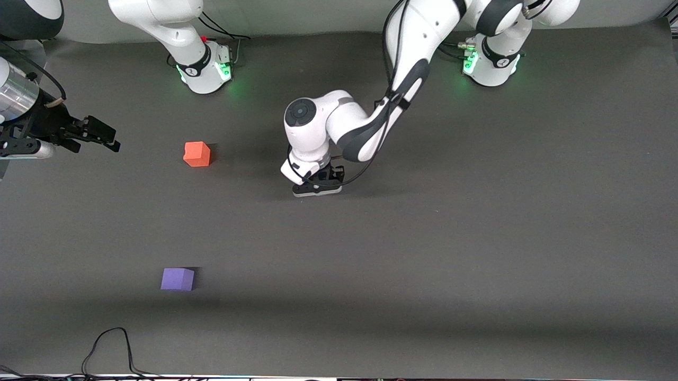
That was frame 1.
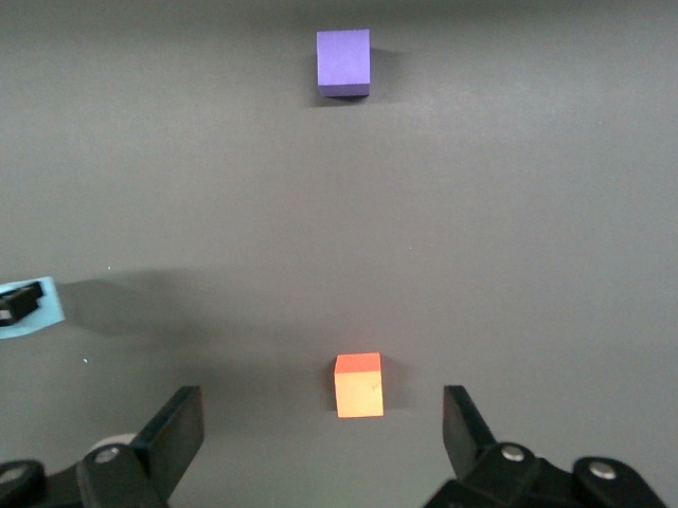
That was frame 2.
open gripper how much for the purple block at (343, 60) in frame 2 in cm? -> 6.2 centimeters.
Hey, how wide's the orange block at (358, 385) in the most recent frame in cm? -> 6.0 centimeters.
